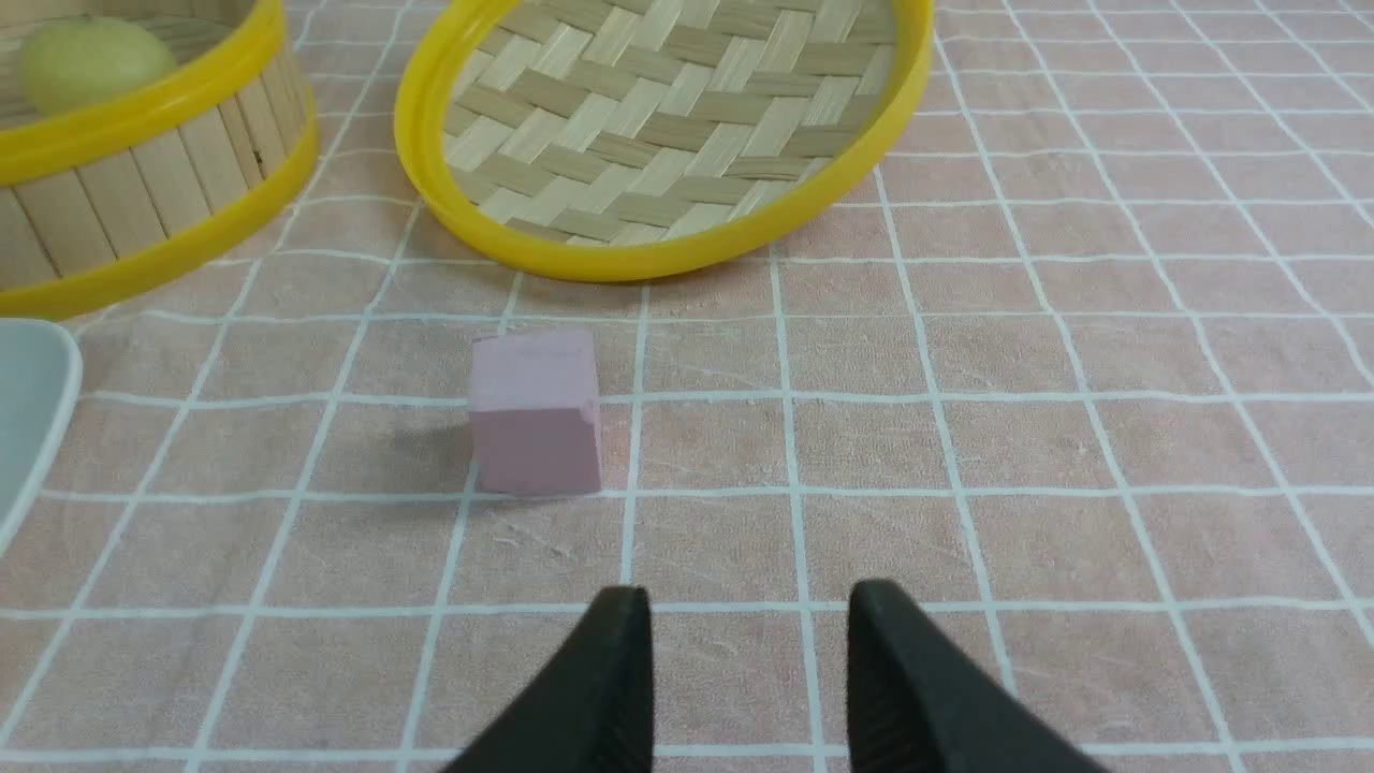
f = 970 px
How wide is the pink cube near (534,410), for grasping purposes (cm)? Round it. 4
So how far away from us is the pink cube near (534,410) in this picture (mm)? 265
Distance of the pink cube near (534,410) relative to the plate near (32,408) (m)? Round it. 0.16
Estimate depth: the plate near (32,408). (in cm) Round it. 30
